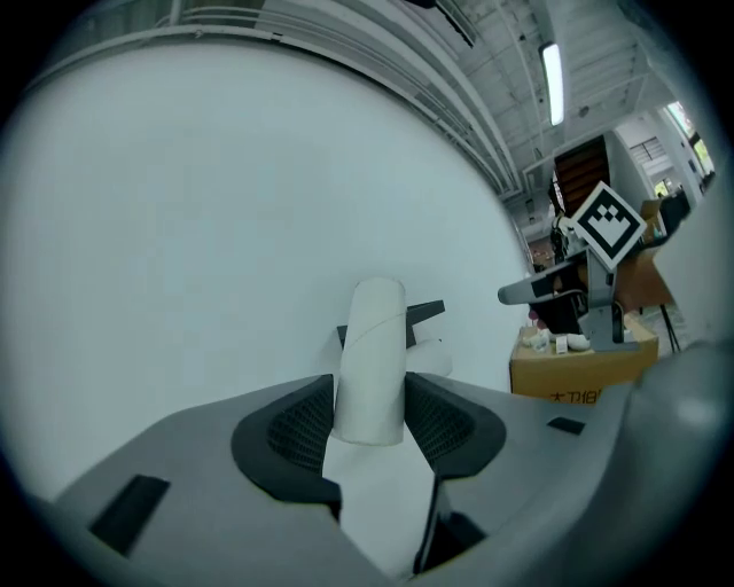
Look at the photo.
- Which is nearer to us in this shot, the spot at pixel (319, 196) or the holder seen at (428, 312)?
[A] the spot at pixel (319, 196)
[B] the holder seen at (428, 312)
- B
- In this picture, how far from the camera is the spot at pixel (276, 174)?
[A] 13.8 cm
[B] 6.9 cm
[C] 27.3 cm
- C
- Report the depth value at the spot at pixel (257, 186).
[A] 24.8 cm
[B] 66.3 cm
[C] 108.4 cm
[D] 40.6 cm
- A
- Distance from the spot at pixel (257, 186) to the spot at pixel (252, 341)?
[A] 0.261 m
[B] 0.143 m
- A
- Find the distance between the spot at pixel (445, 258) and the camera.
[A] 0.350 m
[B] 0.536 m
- B
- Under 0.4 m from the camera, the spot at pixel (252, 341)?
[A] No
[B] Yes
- B
